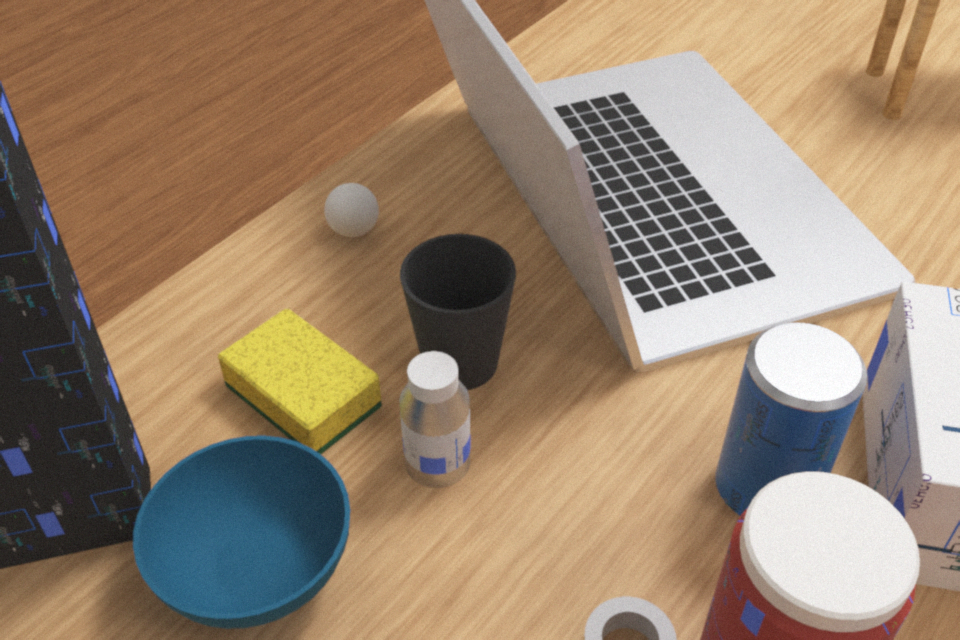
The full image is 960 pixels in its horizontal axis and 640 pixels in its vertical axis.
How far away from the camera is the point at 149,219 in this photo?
230.6 centimetres

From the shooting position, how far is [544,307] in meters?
0.788

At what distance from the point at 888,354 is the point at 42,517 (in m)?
0.528

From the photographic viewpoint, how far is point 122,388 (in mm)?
734

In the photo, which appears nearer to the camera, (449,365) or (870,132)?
(449,365)

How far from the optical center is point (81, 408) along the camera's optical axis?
1.825 ft

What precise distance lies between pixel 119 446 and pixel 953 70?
84.1 cm

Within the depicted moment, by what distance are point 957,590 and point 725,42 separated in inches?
24.11

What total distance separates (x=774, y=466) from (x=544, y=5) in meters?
2.531

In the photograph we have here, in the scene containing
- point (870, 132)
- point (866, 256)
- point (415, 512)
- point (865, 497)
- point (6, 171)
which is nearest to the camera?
point (6, 171)

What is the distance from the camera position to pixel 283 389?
689 mm

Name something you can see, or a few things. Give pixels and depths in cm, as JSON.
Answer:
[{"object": "can", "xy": [788, 409], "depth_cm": 57.1}, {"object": "ball", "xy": [351, 210], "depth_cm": 81.4}]

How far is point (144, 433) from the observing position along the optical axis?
70.6 cm

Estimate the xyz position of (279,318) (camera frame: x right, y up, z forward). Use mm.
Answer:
(-141, 1, 735)

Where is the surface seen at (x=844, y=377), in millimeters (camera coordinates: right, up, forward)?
(201, -32, 577)

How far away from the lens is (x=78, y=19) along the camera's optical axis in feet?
9.523

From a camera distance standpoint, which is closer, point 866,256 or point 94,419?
point 94,419

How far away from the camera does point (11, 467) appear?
574 millimetres
